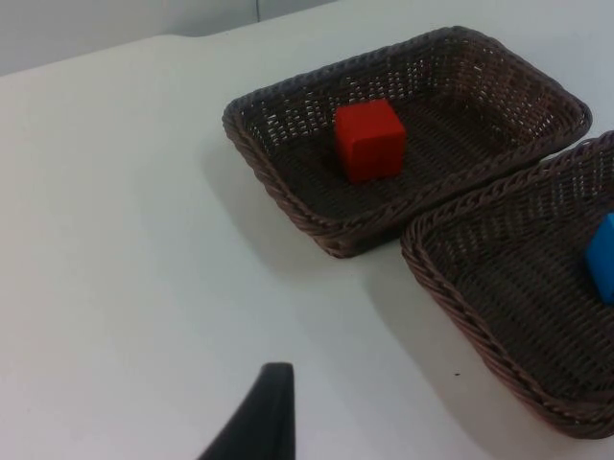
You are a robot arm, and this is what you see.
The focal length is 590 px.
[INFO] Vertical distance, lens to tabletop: 39.1 cm
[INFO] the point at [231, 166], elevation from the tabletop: 0.0 cm
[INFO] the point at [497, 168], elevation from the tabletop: 6.5 cm
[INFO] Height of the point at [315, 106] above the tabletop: 4.5 cm
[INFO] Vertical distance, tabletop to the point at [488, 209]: 5.3 cm
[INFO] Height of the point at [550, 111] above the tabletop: 5.3 cm
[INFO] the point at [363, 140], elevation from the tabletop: 6.7 cm
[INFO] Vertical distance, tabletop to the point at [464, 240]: 3.4 cm
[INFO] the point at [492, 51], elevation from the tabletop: 6.5 cm
